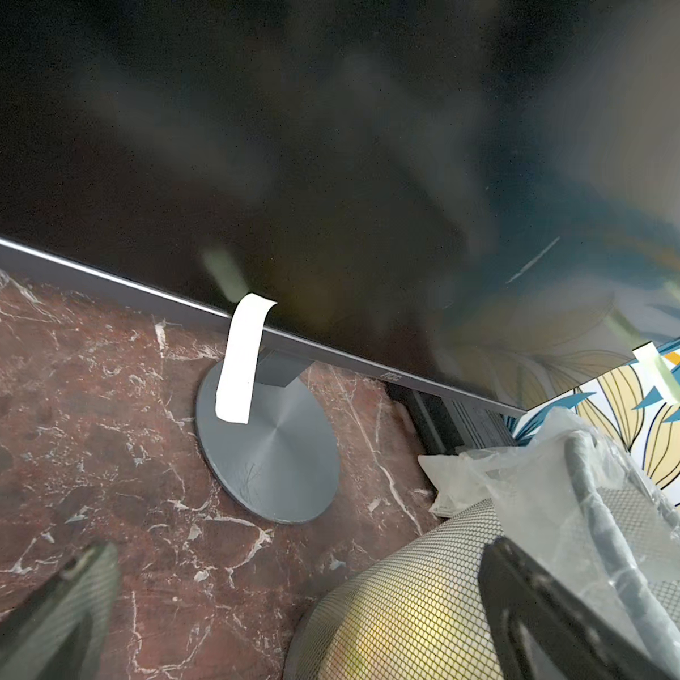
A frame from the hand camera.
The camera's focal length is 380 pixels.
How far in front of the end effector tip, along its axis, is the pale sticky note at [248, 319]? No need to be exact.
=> 14 cm.
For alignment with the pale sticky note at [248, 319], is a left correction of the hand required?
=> Yep.
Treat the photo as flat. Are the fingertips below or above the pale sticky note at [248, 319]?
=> Below.
